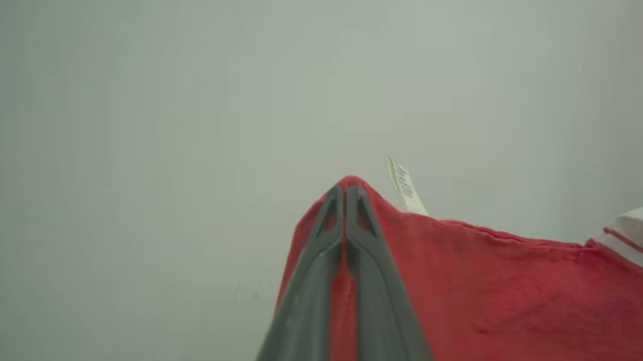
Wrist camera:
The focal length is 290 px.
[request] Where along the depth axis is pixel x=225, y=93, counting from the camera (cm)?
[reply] It's 43.5 cm away.
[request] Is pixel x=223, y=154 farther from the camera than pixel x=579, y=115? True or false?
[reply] False.
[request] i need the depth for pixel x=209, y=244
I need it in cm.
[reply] About 43.7 cm.
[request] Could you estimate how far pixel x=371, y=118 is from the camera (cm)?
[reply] The camera is 50.1 cm from pixel x=371, y=118.
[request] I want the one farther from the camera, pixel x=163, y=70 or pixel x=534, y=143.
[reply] Pixel x=534, y=143 is further away.
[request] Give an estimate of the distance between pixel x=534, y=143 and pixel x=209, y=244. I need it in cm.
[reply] My estimate is 70.2 cm.
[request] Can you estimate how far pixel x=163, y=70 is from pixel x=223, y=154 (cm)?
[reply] Just about 14.8 cm.
